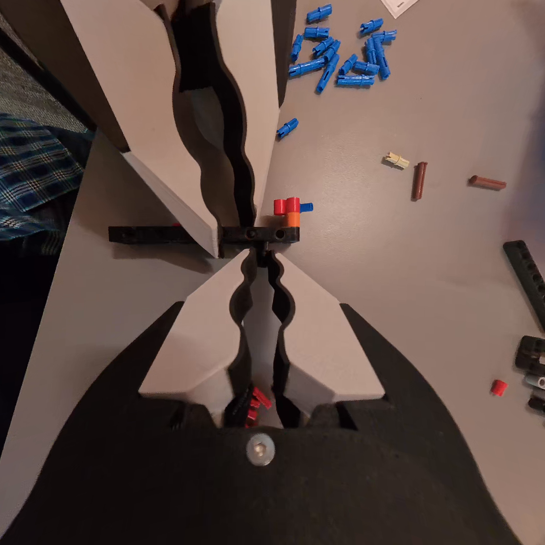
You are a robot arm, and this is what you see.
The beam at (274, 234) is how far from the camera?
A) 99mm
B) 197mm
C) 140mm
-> C
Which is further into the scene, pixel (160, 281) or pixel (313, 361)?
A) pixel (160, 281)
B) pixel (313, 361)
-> A
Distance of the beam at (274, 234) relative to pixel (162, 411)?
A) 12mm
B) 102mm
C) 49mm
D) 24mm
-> B
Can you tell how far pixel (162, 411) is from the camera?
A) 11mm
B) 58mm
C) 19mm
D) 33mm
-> B
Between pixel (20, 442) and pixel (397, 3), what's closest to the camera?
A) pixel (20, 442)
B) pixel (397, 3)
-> A
